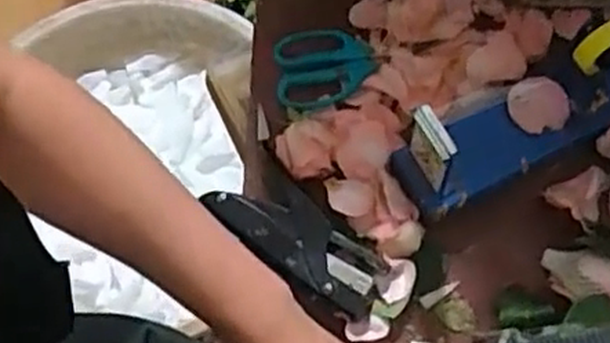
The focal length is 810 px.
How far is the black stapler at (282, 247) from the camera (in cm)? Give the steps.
Endpoints: (212, 191), (364, 317)
Real size ≈ 15.4 cm
Size in the image = √((364 − 212)² + (317 − 191)²) = 197 px
Distance from the camera = focal length × real size / size in the image = 810 × 15.4 / 197 = 63.3 cm
